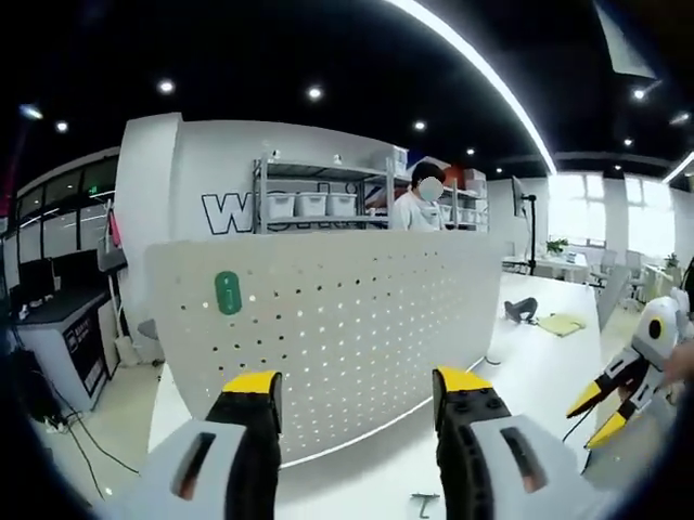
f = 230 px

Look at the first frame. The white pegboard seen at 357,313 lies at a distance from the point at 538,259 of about 3.55 m.
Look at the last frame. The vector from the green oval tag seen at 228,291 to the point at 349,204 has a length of 2.29 m.
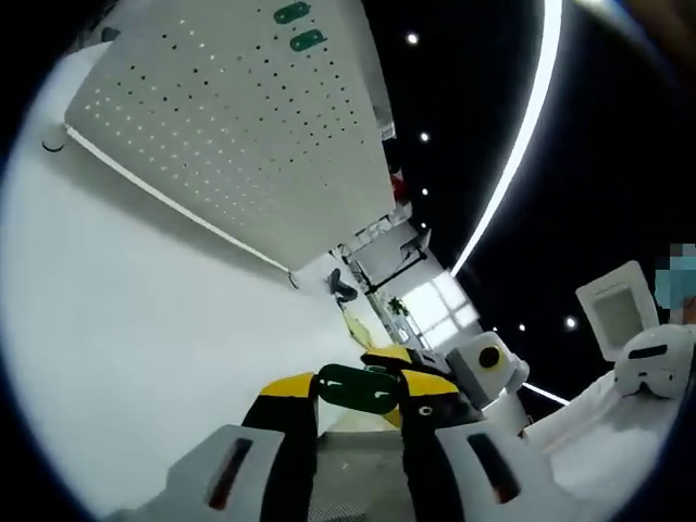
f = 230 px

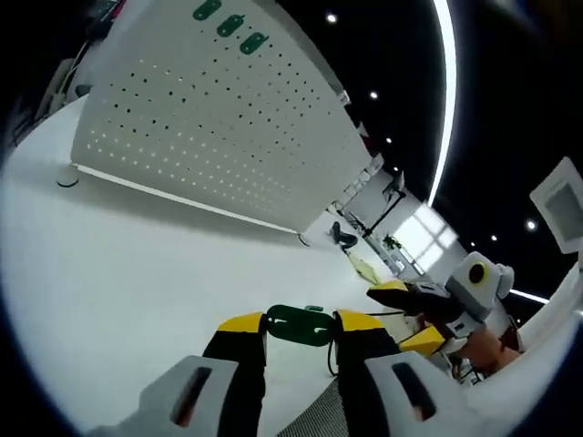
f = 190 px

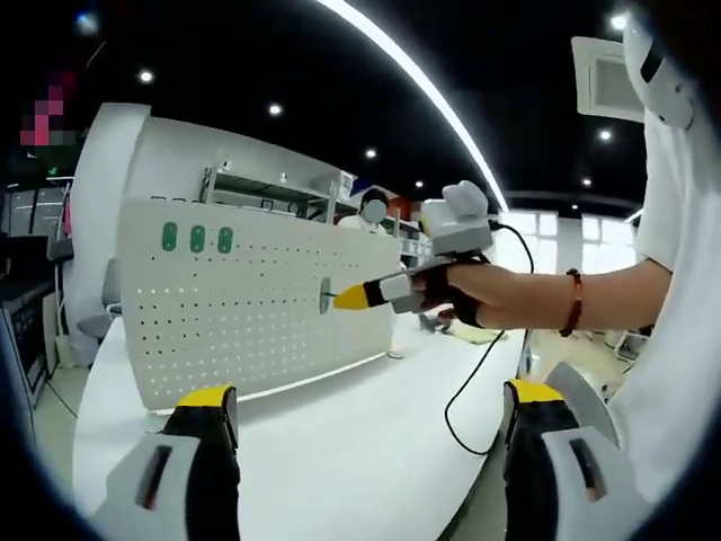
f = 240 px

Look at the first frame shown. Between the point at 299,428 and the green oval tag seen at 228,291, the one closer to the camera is the green oval tag seen at 228,291.
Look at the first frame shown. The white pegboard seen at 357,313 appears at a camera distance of 0.29 m.
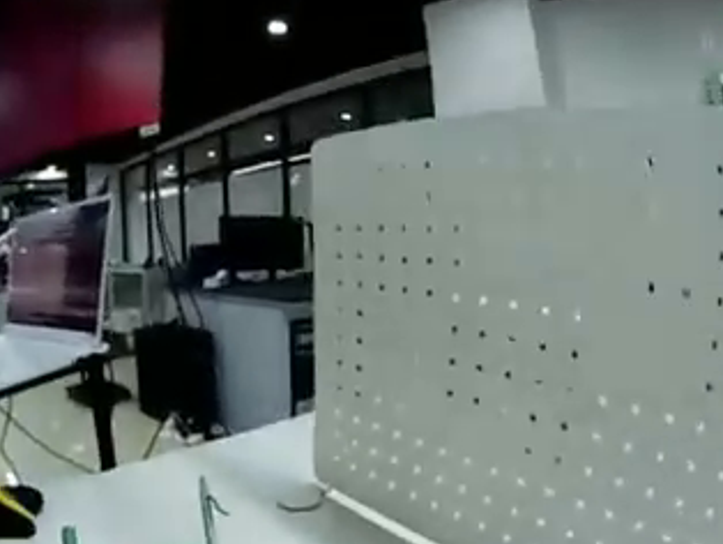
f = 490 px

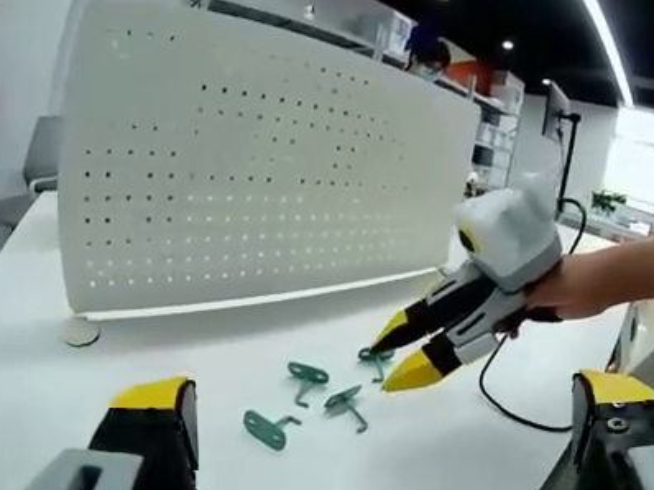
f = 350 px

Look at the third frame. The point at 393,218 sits 5.30 m from the camera.
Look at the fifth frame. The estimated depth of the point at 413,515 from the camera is 0.41 m.
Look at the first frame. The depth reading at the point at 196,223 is 2.05 m.
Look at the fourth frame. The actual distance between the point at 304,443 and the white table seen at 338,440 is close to 0.06 m.
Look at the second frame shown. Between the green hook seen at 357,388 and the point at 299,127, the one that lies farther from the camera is the point at 299,127.
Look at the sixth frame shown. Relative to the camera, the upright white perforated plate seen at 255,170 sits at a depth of 0.43 m.
